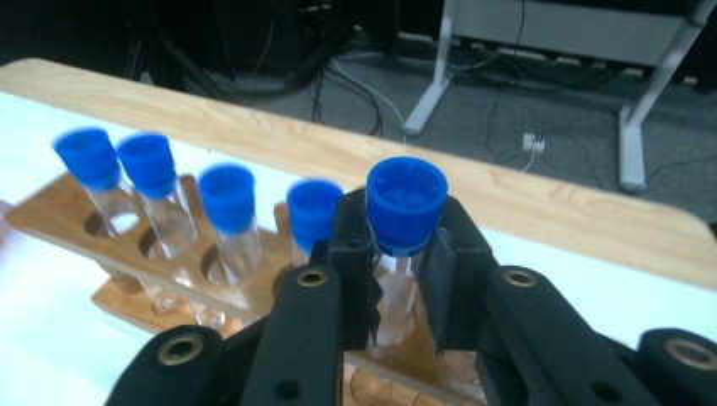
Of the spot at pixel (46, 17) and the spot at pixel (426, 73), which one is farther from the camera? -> The spot at pixel (426, 73).
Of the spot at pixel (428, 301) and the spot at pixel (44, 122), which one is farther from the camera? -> The spot at pixel (44, 122).
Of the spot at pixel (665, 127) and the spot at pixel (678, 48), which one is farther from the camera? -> The spot at pixel (665, 127).
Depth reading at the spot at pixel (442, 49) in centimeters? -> Approximately 147.3 centimeters.
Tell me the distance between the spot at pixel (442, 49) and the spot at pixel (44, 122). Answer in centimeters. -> Approximately 139.5 centimeters.
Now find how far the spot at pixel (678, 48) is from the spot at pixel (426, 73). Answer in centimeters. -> Approximately 91.2 centimeters.
